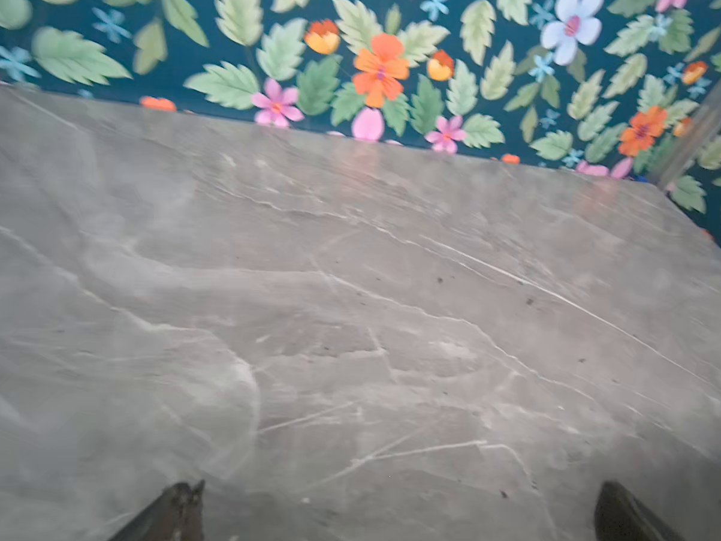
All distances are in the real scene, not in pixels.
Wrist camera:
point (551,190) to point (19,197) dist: 601 mm
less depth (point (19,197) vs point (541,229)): point (19,197)
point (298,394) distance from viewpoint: 274 mm
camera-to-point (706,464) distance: 307 mm
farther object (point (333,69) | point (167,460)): point (333,69)
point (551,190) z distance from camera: 580 mm
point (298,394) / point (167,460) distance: 80 mm
